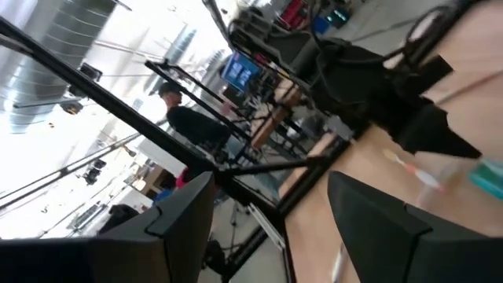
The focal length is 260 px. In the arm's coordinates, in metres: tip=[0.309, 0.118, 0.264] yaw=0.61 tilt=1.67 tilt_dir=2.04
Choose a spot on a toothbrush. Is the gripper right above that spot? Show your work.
Toothbrush: at (425, 177)
Where the gripper would land: below the picture
Offset right in the picture ≈ 0.075 m
Offset up in the picture ≈ 0.259 m
Picture right, in the arm's axes = (cos(yaw), sin(yaw)) = (cos(0.61), sin(0.61)) = (0.820, 0.573)
Picture up, in the arm's axes = (-sin(yaw), cos(yaw)) = (-0.573, 0.820)
Move = offset right · picture right + offset up · picture up = 0.075 · (0.820, 0.573) + 0.259 · (-0.573, 0.820) = (-0.087, 0.255) m
Goal = tip + move = (0.309, 0.118) + (-0.087, 0.255) = (0.222, 0.373) m
Distance to move = √((-0.087)² + 0.255²) = 0.269 m
Lined up (within 0.02 m)? 0.269 ≥ 0.02, so no
